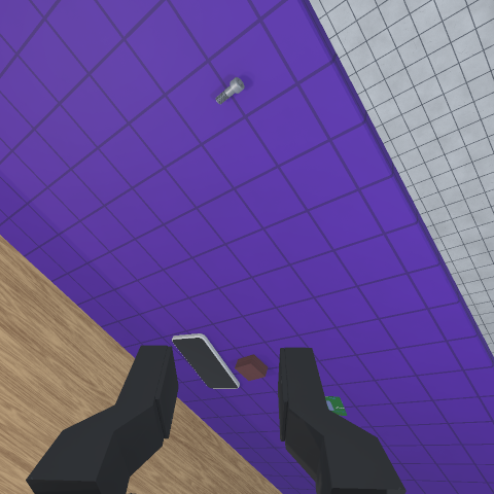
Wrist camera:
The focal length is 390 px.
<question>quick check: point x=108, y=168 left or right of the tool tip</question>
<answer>left</answer>
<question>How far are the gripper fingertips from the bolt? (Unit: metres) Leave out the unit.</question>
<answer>0.289</answer>
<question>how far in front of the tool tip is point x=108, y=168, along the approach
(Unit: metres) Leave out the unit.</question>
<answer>0.351</answer>
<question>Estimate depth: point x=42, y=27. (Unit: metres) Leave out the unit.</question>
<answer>0.386</answer>
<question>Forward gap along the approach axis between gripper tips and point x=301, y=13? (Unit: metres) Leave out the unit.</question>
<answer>0.276</answer>
